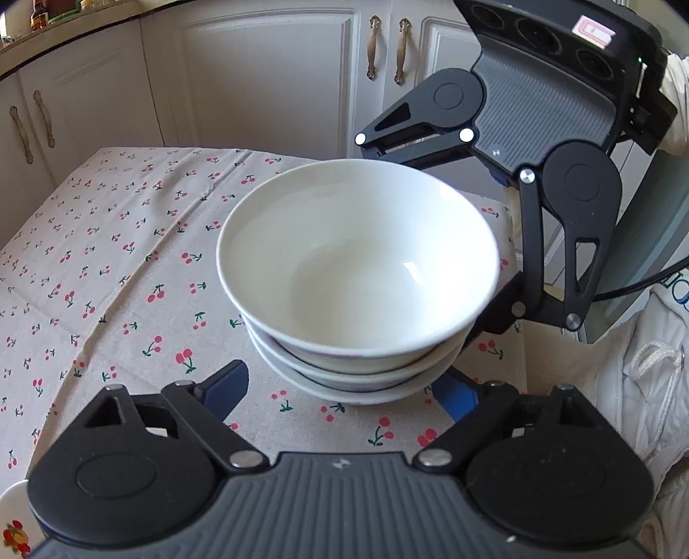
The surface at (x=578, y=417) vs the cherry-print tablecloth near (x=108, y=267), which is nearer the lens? That's the surface at (x=578, y=417).
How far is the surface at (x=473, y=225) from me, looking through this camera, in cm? 12.4 cm.
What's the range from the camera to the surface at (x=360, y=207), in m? That's 0.157 m.
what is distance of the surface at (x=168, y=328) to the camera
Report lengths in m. Around 0.194 m.
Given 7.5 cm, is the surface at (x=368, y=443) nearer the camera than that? no
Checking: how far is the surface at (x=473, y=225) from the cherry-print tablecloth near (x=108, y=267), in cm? ~27.9 cm
